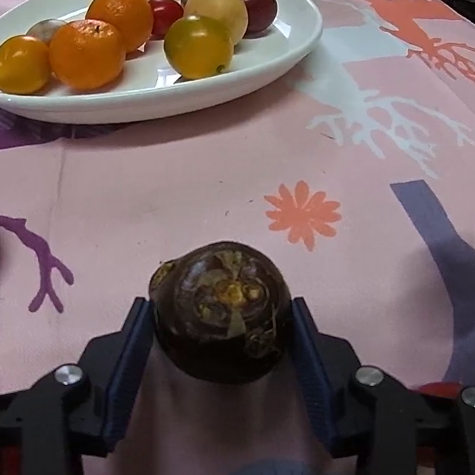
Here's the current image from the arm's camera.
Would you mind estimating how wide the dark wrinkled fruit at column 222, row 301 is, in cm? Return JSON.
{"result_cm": 4.2}

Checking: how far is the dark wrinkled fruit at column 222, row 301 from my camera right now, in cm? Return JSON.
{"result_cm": 10.4}

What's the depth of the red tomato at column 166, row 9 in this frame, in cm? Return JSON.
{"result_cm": 23.2}

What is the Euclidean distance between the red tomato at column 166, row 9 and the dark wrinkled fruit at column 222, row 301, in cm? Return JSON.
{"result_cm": 21.6}

